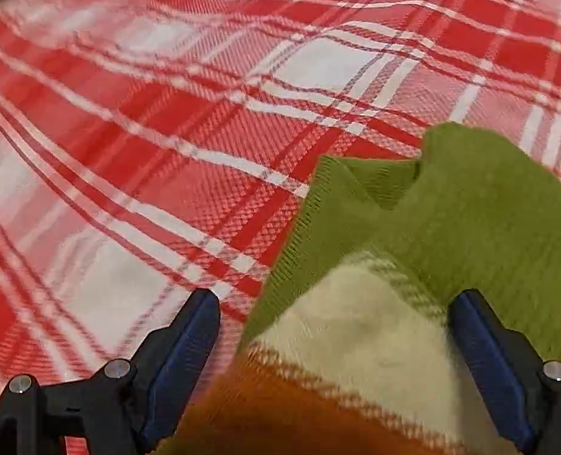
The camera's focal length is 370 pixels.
**How far apart are the surface at (148, 150) and the surface at (28, 114) in real space, point to point? Report lengths in cm. Roughly is fine.**
~16 centimetres

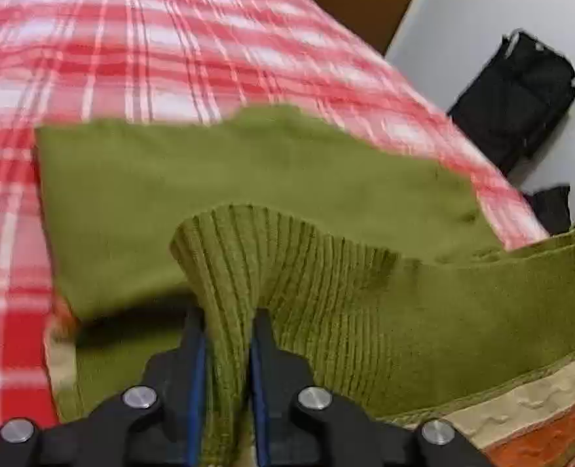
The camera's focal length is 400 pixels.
**How far apart are the surface at (224, 175) and the surface at (168, 154) in real space, point to point? Report lengths in cm. Roughly is fine.**
~5 centimetres

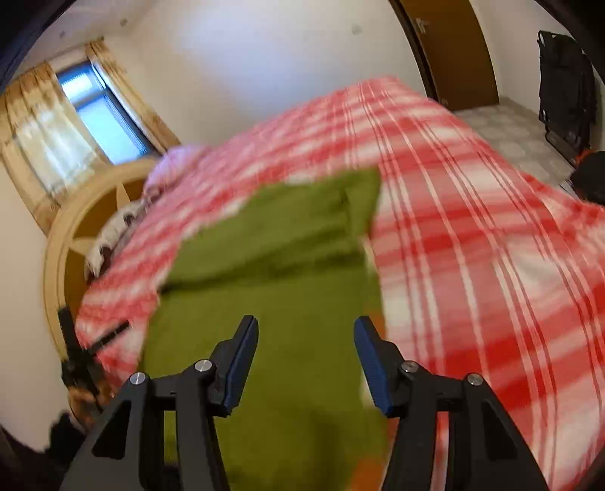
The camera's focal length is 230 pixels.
**How far apart are the surface at (440, 269) and the surface at (177, 272) in real space, point to point? Report lengths in cm. Roughly is fine.**
~44 centimetres

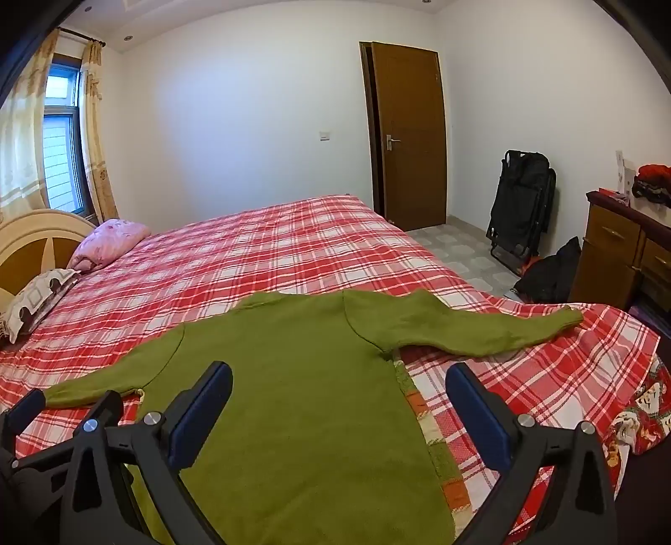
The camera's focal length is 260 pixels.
**How far apart are the surface at (200, 112) and the surface at (341, 310) in real space, point to point? Report lengths in cm. Roughly is fine.**
~245 centimetres

